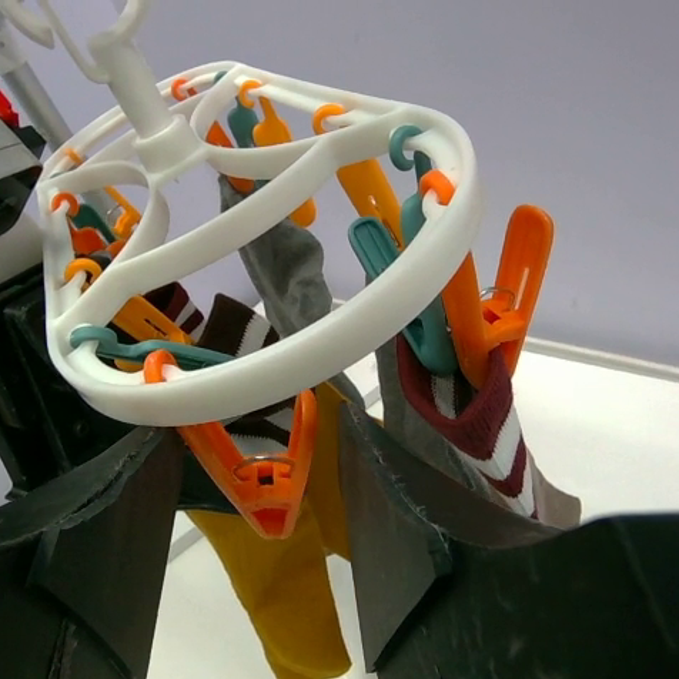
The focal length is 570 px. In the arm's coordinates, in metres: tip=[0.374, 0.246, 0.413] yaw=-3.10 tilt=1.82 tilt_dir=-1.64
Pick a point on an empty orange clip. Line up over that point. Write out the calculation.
Empty orange clip: at (270, 480)
Where the gripper would land: (283, 458)
Gap right in the picture ≈ -0.004 m
Gap up in the picture ≈ -0.006 m
Picture right, in the arm's axes = (cos(yaw), sin(yaw)) = (cos(-3.10), sin(-3.10)) = (-0.999, -0.042)
Picture up, in the arm's axes = (-sin(yaw), cos(yaw)) = (0.042, -0.999)
Move = gap right · picture right + gap up · picture up = -0.004 · (-0.999, -0.042) + (-0.006) · (0.042, -0.999) = (0.004, 0.006) m
Target = tip + move = (0.374, 0.246) + (0.004, 0.006) = (0.378, 0.252) m
Length of the move = √(0.004² + 0.006²) = 0.007 m
Lined up before the move (within 0.02 m)? 0.007 < 0.02, so yes
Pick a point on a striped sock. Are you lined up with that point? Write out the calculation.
Striped sock: at (478, 421)
Where the gripper would land: (283, 458)
Gap right in the picture ≈ 0.053 m
Gap up in the picture ≈ 0.006 m
Picture right, in the arm's axes = (cos(yaw), sin(yaw)) = (cos(-3.10), sin(-3.10)) = (-0.999, -0.042)
Picture up, in the arm's axes = (-sin(yaw), cos(yaw)) = (0.042, -0.999)
Move = gap right · picture right + gap up · picture up = 0.053 · (-0.999, -0.042) + 0.006 · (0.042, -0.999) = (-0.053, -0.008) m
Target = tip + move = (0.374, 0.246) + (-0.053, -0.008) = (0.321, 0.238) m
Length of the move = √((-0.053)² + (-0.008)²) = 0.054 m
Lined up (within 0.02 m)? 0.054 ≥ 0.02, so no
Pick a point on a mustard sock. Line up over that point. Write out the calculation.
Mustard sock: at (283, 606)
Where the gripper would land: (283, 458)
Gap right in the picture ≈ -0.058 m
Gap up in the picture ≈ 0.046 m (measured in the arm's xy plane; from this camera angle, the point appears below the landing spot)
Picture right, in the arm's axes = (cos(yaw), sin(yaw)) = (cos(-3.10), sin(-3.10)) = (-0.999, -0.042)
Picture up, in the arm's axes = (-sin(yaw), cos(yaw)) = (0.042, -0.999)
Move = gap right · picture right + gap up · picture up = -0.058 · (-0.999, -0.042) + 0.046 · (0.042, -0.999) = (0.060, -0.044) m
Target = tip + move = (0.374, 0.246) + (0.060, -0.044) = (0.434, 0.202) m
Length of the move = √(0.060² + (-0.044)²) = 0.074 m
Lined up before the move (within 0.02 m)? 0.074 ≥ 0.02, so no
